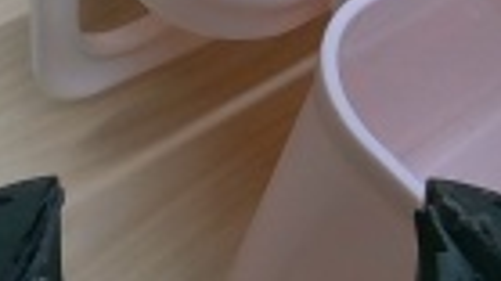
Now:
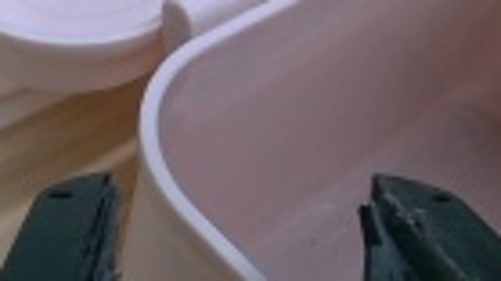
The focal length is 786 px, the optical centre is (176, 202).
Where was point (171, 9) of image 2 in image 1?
out of view
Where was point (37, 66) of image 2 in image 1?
[209, 12]
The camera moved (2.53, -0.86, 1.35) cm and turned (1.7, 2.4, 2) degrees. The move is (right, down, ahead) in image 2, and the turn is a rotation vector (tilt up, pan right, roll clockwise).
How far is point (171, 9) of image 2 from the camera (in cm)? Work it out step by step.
In image 1: out of view, so can't triangulate
Depth ≈ 14.1 cm
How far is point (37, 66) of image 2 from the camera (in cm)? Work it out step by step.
In image 1: (209, 12)
Lens distortion: small
With the camera's turn undone = (209, 12) rotated by (-1.7, -2.4, -2) degrees = (170, 36)
Shift in x = 170 − 37 = 133 px
Pixels from centre = 170 − 176 = -6 px
Depth = (focal length × move right − pixels from centre × move ahead) / shift = (786 × 2.53 − (-6) × 1.35) / 133 = (1988.58 − (-8.1)) / 133 = 1996.68 / 133 = 15.0 cm
